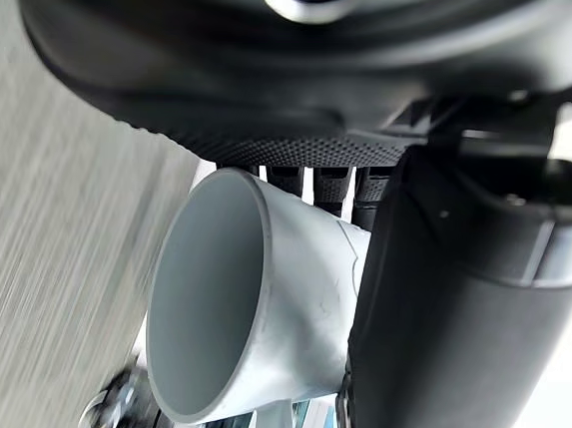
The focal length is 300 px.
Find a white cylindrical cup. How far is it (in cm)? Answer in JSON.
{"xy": [272, 308], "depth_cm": 7.1}
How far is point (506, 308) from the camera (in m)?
0.04
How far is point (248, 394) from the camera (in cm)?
7.8
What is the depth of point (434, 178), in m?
0.04
